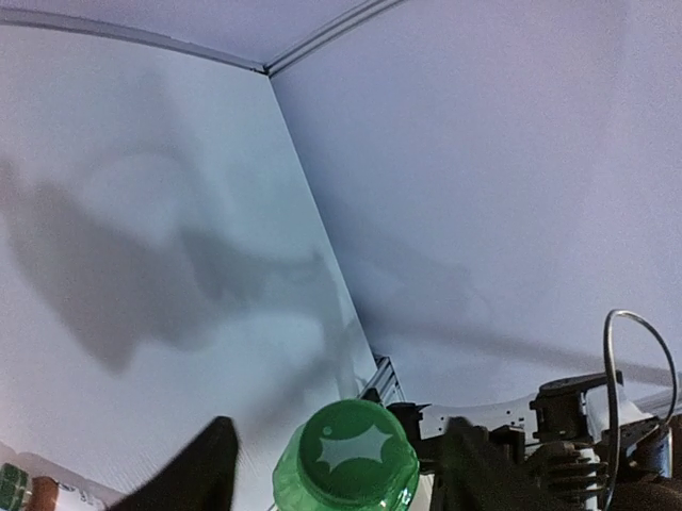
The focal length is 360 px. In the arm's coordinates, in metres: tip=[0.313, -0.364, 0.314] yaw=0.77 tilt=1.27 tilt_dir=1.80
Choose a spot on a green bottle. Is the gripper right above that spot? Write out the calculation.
Green bottle: at (348, 460)
Where the gripper would land: (339, 438)
Offset right in the picture ≈ -0.007 m (measured parallel to the ground, though from here the point appears right of the landing spot)
Offset up in the picture ≈ -0.006 m
Picture right, in the arm's axes = (cos(yaw), sin(yaw)) = (cos(0.77), sin(0.77)) = (0.718, 0.696)
Picture up, in the arm's axes = (-sin(yaw), cos(yaw)) = (-0.696, 0.718)
Move = offset right * picture right + offset up * picture up = -0.007 * (0.718, 0.696) + (-0.006) * (-0.696, 0.718) = (-0.001, -0.009) m
Target = tip + move = (0.313, -0.364) + (-0.001, -0.009) = (0.312, -0.373) m
Distance to move = sqrt((-0.001)^2 + (-0.009)^2) = 0.009 m
Lined up (within 0.02 m)? 0.009 < 0.02, so yes
